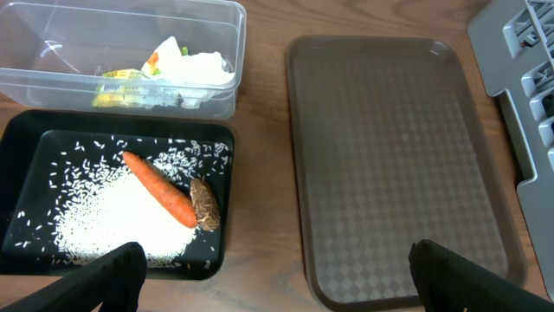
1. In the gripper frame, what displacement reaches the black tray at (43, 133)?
0.32 m left, 0.06 m down, 0.28 m forward
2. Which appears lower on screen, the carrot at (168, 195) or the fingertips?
the fingertips
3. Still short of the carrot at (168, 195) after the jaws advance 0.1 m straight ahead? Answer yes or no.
yes
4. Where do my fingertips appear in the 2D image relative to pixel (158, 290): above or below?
above
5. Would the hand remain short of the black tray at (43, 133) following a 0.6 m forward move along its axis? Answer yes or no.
no
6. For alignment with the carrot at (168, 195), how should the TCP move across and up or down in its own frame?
0.13 m left, 0.12 m down
